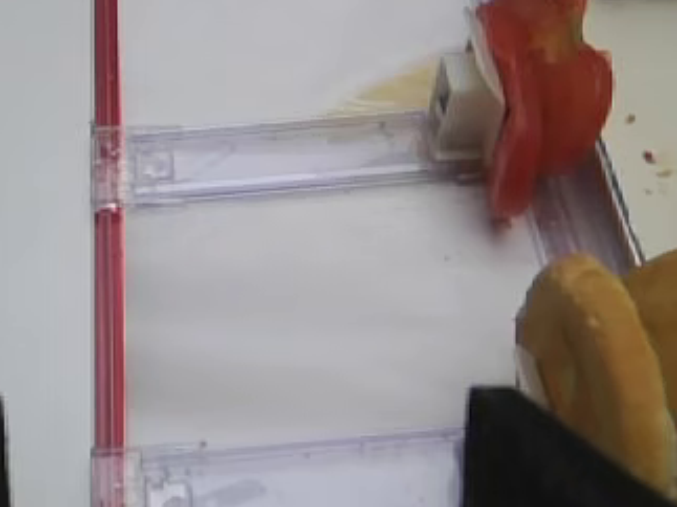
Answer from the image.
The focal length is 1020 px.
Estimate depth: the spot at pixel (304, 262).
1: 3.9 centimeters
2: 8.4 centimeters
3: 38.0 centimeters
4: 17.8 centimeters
3
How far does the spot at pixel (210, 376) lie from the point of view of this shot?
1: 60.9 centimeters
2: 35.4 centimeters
2
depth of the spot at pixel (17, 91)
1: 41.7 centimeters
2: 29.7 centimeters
1
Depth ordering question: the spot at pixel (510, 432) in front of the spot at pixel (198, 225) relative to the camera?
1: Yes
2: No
1
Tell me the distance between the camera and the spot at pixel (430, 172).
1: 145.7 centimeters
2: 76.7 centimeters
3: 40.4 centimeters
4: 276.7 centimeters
3
